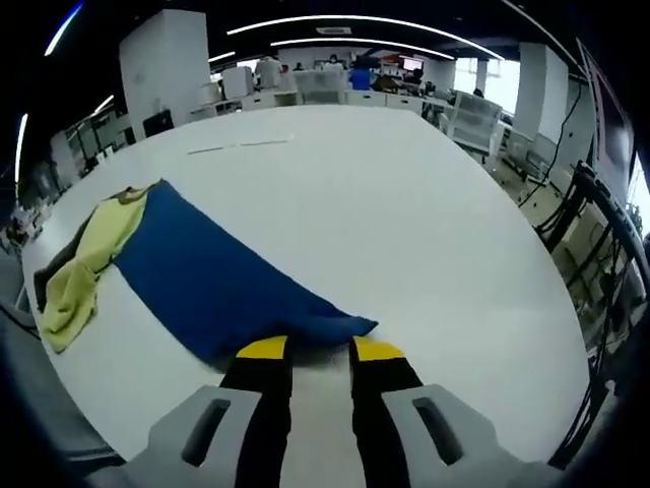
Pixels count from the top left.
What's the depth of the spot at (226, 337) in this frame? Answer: 13.3 cm
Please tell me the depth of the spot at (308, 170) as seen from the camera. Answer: 31.4 cm
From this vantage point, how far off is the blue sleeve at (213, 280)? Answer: 16.8 cm
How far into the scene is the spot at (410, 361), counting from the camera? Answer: 11.8 cm
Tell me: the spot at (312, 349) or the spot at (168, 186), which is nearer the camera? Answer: the spot at (312, 349)
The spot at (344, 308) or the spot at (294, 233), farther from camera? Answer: the spot at (294, 233)
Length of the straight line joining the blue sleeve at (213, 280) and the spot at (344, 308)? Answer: 11.3 cm
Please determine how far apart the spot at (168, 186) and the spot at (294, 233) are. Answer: 28.6 cm
